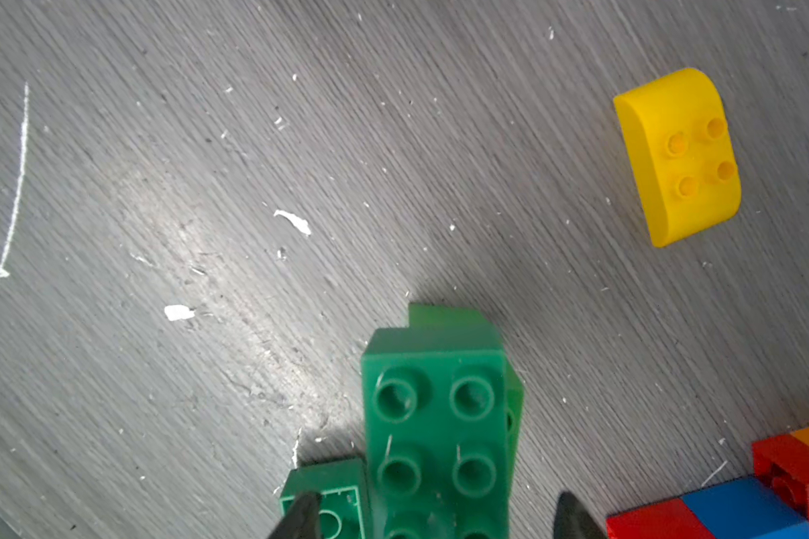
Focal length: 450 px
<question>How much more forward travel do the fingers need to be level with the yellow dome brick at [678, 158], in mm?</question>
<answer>108 mm more.</answer>
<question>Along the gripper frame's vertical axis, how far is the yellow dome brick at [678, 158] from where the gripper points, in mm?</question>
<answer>The yellow dome brick at [678, 158] is 42 mm up.</answer>
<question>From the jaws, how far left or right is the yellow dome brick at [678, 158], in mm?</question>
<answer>Roughly 87 mm right.</answer>
